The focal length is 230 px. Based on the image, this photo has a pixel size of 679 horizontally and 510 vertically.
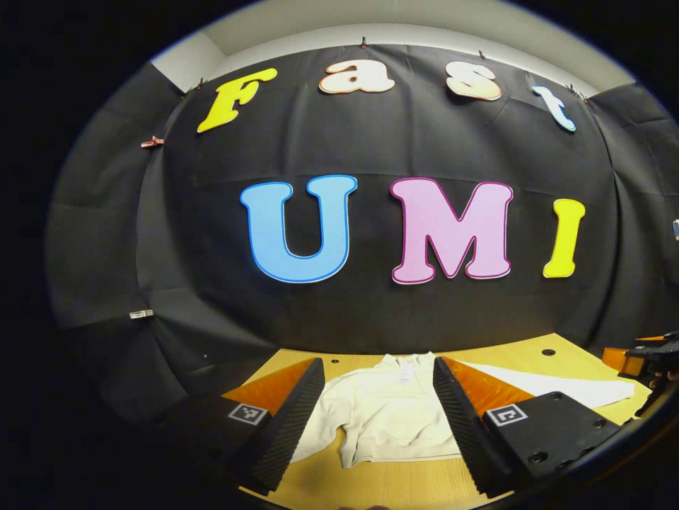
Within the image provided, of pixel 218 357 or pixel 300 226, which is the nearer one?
pixel 300 226

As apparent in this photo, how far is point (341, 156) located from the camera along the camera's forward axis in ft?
1.843

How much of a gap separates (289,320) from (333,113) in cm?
74.6

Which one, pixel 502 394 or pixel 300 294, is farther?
pixel 300 294

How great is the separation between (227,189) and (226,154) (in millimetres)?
142

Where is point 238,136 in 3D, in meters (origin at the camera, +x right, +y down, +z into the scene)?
(-0.358, -0.439, 0.604)

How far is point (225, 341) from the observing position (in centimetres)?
72.7

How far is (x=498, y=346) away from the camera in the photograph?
23.62 inches

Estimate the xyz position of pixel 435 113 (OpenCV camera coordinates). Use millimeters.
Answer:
(257, -481, 502)

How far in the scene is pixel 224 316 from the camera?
2.416ft

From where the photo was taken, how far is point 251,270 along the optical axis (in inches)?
26.22

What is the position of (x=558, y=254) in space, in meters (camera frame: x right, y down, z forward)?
(0.676, -0.007, 0.461)

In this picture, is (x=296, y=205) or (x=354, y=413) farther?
(x=296, y=205)

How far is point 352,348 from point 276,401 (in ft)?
2.248

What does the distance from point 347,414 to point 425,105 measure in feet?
3.131

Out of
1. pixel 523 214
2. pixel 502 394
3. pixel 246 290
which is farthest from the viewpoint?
pixel 246 290

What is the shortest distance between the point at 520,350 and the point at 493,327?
0.176 m

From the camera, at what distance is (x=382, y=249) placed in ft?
1.909

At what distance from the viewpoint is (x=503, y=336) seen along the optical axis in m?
0.571

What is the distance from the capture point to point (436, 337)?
62.7cm

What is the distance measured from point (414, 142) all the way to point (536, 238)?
0.482m

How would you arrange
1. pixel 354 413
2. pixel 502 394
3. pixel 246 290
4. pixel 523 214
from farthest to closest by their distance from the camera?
pixel 246 290, pixel 523 214, pixel 354 413, pixel 502 394

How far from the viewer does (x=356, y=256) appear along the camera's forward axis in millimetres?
598
